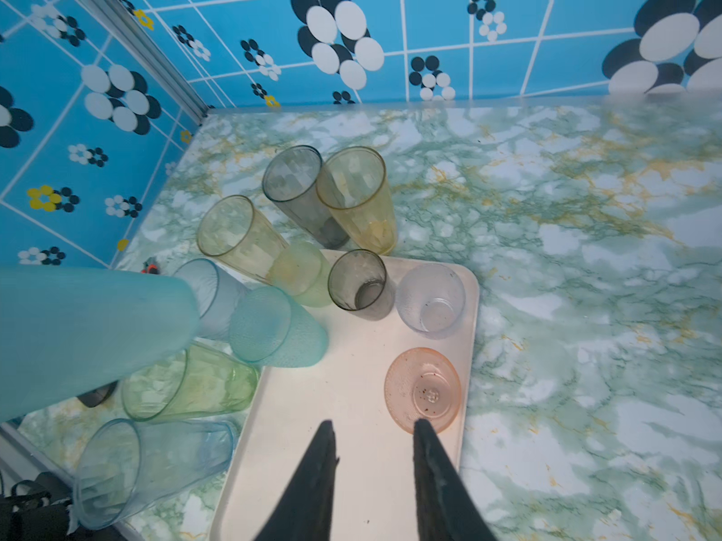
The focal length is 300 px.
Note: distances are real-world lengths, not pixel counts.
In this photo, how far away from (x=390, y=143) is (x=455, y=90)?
0.151 meters

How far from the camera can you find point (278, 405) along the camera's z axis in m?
0.413

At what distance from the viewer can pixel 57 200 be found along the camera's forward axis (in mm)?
622

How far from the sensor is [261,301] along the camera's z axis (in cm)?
34.5

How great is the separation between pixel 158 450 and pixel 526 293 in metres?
0.427

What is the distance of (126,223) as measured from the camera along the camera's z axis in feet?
2.399

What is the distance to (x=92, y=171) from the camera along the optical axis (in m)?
0.660

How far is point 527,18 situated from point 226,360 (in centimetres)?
59.5

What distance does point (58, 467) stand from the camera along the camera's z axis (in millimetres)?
501

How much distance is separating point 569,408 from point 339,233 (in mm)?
338

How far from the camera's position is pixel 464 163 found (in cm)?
46.4

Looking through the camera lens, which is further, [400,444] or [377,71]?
[377,71]

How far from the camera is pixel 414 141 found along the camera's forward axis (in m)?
0.514

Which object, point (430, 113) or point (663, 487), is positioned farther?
point (430, 113)

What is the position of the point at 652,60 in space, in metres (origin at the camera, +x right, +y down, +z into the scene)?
(0.404, -0.274, 0.394)

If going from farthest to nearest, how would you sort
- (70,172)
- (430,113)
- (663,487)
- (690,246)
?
1. (70,172)
2. (430,113)
3. (690,246)
4. (663,487)

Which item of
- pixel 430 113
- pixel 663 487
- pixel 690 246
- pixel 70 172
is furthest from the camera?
pixel 70 172

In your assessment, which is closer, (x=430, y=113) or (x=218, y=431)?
(x=218, y=431)

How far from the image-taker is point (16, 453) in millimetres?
538

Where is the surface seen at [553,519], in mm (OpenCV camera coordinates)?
(181, 219, 282)

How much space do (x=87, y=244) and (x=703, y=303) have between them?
40.24 inches

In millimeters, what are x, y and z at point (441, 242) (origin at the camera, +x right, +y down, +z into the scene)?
(117, -38, 426)

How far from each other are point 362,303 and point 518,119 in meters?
0.362
